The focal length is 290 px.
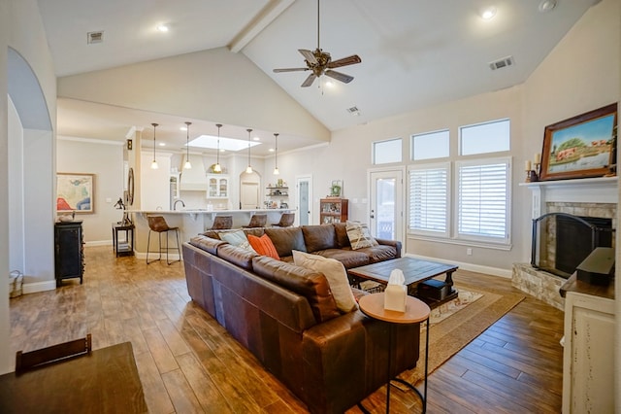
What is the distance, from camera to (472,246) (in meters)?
5.46

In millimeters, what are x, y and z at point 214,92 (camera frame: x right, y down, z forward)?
(-1966, -2345, 6004)

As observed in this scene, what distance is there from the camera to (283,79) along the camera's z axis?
668cm

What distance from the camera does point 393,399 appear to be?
196cm

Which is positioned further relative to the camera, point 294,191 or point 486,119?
point 294,191

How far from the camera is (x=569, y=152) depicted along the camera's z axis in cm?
383

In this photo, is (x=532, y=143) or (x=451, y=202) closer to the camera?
(x=532, y=143)

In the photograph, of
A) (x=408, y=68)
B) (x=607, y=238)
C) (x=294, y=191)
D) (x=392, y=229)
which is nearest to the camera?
(x=607, y=238)

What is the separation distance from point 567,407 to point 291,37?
5.98m

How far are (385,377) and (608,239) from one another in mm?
3222

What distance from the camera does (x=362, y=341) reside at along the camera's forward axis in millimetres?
1811

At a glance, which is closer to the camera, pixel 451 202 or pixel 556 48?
pixel 556 48

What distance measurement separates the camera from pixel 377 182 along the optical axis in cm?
700

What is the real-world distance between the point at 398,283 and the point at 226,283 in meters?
1.59

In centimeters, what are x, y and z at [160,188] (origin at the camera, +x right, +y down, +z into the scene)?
(-390, -49, 759)

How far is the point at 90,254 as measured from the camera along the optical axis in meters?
6.88

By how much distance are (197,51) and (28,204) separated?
3.81 metres

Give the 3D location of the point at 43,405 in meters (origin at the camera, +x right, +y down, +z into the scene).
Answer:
(-0.81, 0.60, 0.88)

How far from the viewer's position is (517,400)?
1.98 meters

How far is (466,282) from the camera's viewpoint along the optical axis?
4.70 m

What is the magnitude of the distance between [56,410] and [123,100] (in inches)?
212

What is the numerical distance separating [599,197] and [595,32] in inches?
76.8

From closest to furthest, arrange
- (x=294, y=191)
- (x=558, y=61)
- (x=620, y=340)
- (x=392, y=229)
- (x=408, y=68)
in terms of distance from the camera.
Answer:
(x=620, y=340)
(x=558, y=61)
(x=408, y=68)
(x=392, y=229)
(x=294, y=191)
